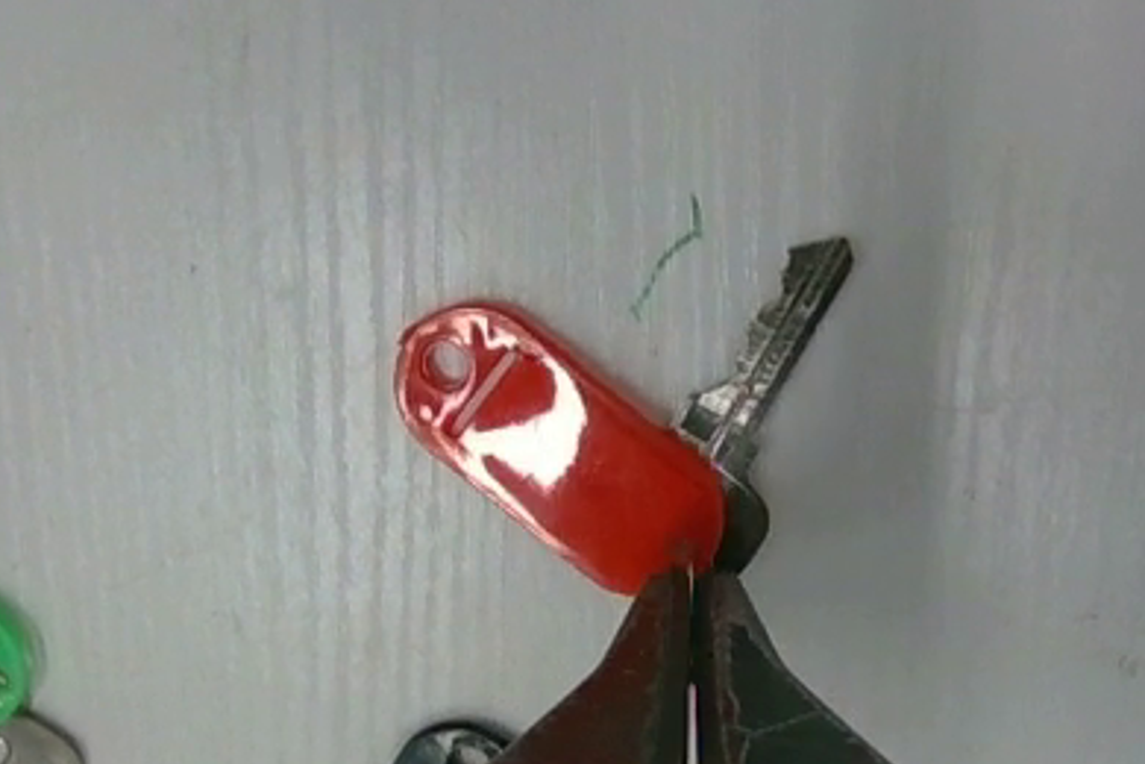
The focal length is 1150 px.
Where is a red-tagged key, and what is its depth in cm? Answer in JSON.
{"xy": [497, 395], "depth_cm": 15.0}
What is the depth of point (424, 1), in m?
0.137
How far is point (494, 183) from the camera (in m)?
0.143
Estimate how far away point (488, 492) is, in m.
0.154
